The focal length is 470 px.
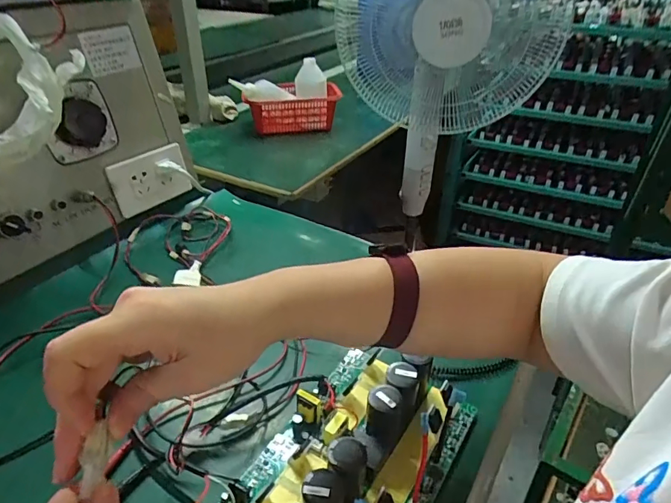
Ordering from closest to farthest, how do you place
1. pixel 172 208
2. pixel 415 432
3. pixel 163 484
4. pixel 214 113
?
1. pixel 163 484
2. pixel 415 432
3. pixel 172 208
4. pixel 214 113

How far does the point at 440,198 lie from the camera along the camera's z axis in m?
1.48

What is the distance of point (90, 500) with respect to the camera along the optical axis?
0.735ft

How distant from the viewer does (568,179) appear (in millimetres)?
1401

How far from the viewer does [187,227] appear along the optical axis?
2.121 feet

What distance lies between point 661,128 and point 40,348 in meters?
1.03

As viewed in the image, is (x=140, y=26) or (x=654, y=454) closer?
(x=654, y=454)

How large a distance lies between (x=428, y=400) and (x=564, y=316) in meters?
0.19

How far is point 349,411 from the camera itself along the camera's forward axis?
43.6cm

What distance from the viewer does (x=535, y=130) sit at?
56.63 inches

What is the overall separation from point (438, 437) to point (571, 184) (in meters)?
1.22

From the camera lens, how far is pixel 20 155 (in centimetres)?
48.5

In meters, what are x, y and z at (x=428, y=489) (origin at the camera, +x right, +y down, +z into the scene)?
(0.075, 0.192, 0.376)

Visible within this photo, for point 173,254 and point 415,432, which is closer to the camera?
point 415,432

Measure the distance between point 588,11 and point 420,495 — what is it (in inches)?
53.90

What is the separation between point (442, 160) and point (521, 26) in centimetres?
43.1

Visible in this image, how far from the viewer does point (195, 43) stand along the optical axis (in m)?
0.93

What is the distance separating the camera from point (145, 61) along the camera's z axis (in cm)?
62.1

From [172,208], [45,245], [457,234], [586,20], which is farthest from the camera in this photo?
[457,234]

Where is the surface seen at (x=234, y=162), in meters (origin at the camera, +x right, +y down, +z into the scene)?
(-0.196, -0.173, 0.900)

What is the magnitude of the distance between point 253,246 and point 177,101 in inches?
21.61

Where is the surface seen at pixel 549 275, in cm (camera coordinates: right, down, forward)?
(15.6, 1.8, 34.1)

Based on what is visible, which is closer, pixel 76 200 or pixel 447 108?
pixel 76 200
